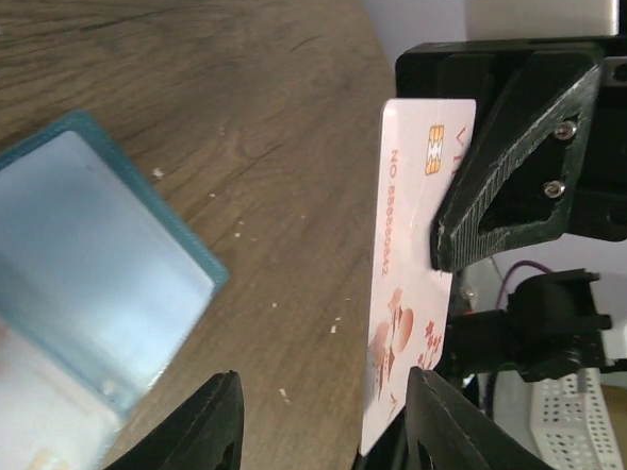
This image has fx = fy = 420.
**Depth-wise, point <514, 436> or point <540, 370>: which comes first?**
In the comparison between point <514, 436> and point <540, 370>, the closer to the camera is point <540, 370>.

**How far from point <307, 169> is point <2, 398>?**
Between point <2, 398> and point <307, 169>, the distance is 24.4cm.

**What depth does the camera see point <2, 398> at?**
Looking through the camera, point <2, 398> is about 13.1cm away.

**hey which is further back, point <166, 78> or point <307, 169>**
Measured from the camera, the farther of point <166, 78> and point <307, 169> is point <307, 169>.

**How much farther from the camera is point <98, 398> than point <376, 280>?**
The camera's distance to point <98, 398> is greater than its distance to point <376, 280> by 6.8cm.

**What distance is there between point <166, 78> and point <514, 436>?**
Going straight from point <166, 78> to point <514, 436> covers 61.2cm.

